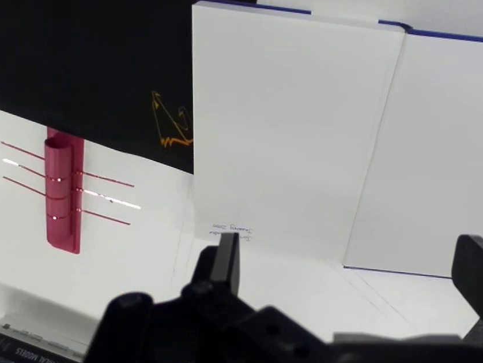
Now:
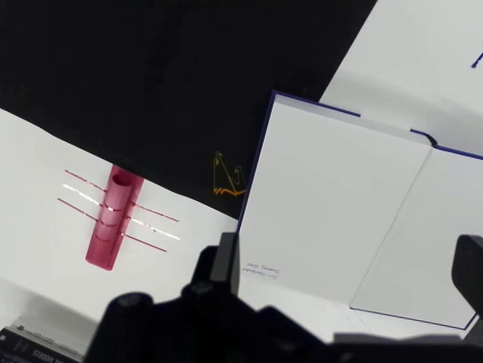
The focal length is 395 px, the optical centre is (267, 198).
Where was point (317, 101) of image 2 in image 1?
[254, 2]
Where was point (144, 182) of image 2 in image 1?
[85, 143]
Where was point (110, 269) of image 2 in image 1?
[77, 252]
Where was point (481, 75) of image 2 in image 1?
out of view
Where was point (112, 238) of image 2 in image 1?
[67, 214]
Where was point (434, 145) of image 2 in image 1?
[408, 31]
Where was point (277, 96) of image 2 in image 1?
[200, 2]
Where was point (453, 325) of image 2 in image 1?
hidden
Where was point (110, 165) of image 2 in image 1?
[44, 128]
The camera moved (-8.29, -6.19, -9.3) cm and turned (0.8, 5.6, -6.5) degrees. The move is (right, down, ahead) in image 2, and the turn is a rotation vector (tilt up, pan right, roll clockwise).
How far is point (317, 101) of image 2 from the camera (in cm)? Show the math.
Match in image 1: (254, 2)
Lens distortion: small
Corrected for the turn = (254, 2) rotated by (-0.8, -5.6, 6.5) degrees = (237, 5)
Shift in y = 5 − 101 = -96 px
Pixels from centre = 5 − 198 = -193 px
Depth = (focal length × move down − pixels from centre × move ahead) ÷ shift = (395 × (-6.19) − (-193) × (-9.3)) ÷ (-96) = (-2445.05 − 1794.9) ÷ (-96) = -4239.95 ÷ (-96) = 44.2 cm
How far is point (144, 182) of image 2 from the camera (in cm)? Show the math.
Match in image 1: (85, 143)
Lens distortion: small
Corrected for the turn = (85, 143) rotated by (-0.8, -5.6, 6.5) degrees = (44, 122)
Shift in x = 44 − 144 = -100 px
Pixels from centre = 44 − 267 = -223 px
Depth = (focal length × move right − pixels from centre × move ahead) ÷ shift = (395 × (-8.29) − (-223) × (-9.3)) ÷ (-100) = (-3274.55 − 2073.9) ÷ (-100) = -5348.45 ÷ (-100) = 53.5 cm
